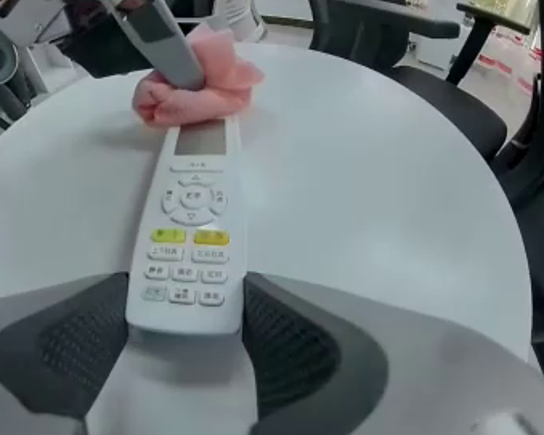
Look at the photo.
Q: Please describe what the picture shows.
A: A gripper holds a white remote control over a round white table while another grey implement presses a pink cloth against the far end of the remote, with dark office chairs in the background.
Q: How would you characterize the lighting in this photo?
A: The scene is brightly and fairly evenly lit.
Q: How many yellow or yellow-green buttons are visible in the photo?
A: There are two such buttons.
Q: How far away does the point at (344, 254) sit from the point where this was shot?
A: Its depth is about 0.142 m.
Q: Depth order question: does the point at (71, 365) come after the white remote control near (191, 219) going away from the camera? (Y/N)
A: N
